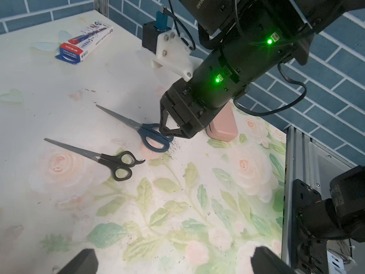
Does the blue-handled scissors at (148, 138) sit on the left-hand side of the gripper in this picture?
yes

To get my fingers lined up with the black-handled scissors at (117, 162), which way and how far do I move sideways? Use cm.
9.8 centimeters to the left or so.

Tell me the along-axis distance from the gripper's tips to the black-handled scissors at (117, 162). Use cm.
The black-handled scissors at (117, 162) is 19.3 centimeters ahead.

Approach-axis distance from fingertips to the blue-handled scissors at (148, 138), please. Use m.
Roughly 0.257 meters.

